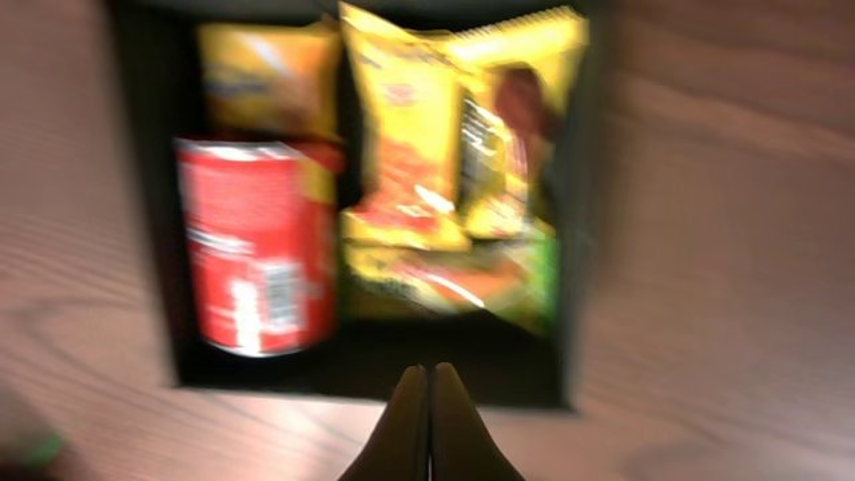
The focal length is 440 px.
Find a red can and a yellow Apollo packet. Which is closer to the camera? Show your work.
Red can: pixel (257, 187), depth ≈ 19.1 cm
Yellow Apollo packet: pixel (269, 64), depth ≈ 21.3 cm
Depths: 19.1 < 21.3
Answer: red can
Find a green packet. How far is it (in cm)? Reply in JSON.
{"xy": [405, 282], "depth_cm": 24.2}
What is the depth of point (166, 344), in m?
0.207
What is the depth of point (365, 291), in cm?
25.0
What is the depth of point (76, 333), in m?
0.312
